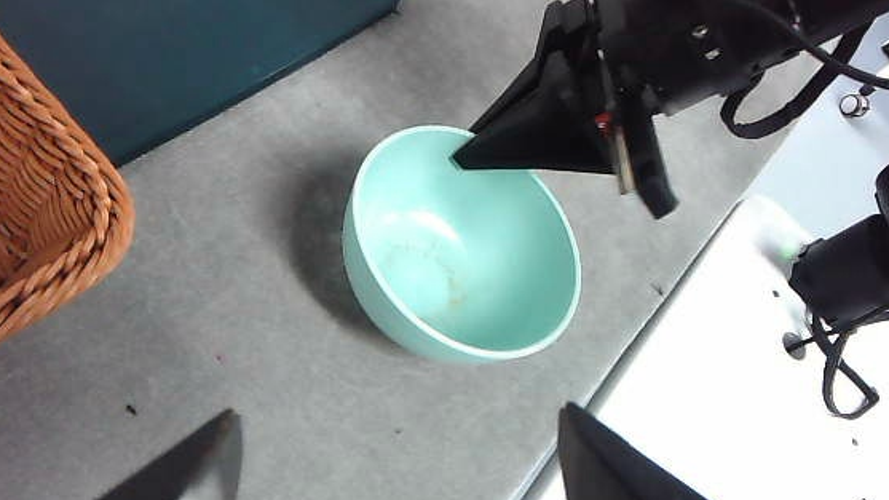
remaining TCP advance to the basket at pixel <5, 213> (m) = 0.190
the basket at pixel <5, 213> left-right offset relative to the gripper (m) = 0.169 left
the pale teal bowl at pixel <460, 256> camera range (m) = 0.399
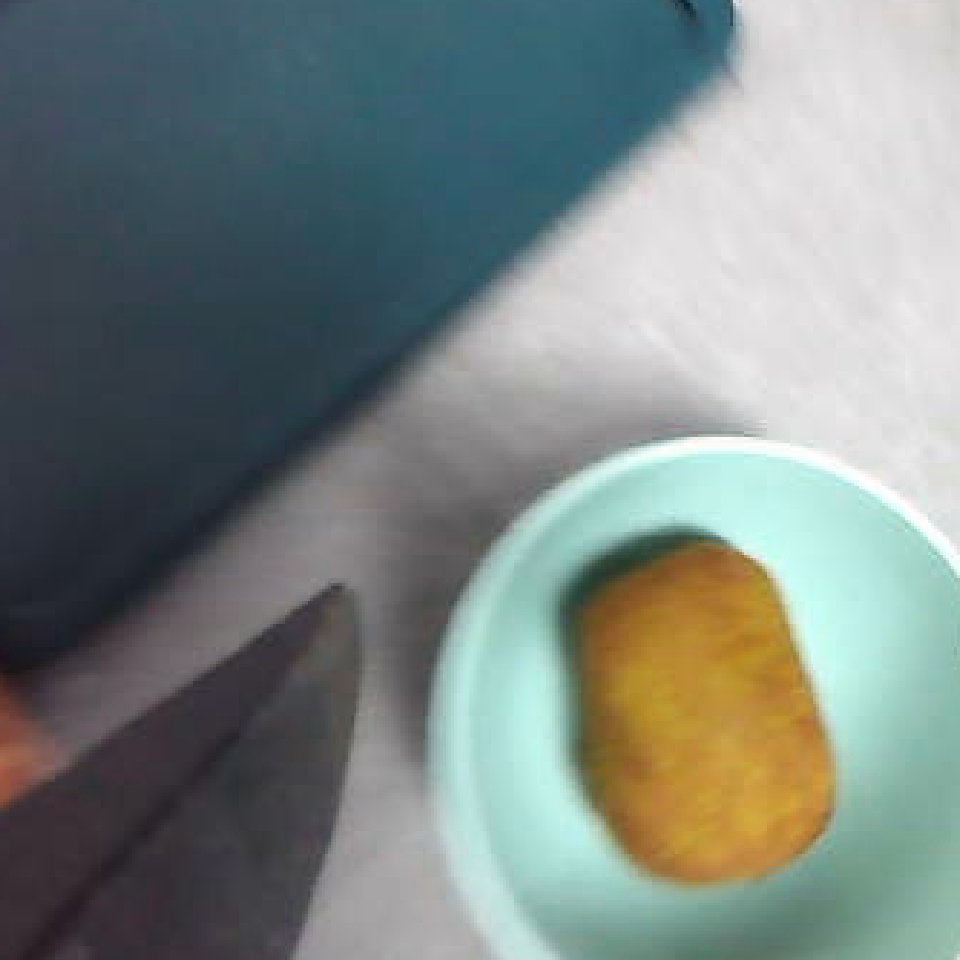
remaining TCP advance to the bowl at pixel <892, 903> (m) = 0.112
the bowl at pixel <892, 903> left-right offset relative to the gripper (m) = 0.045 right
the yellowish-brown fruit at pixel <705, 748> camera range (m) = 0.269
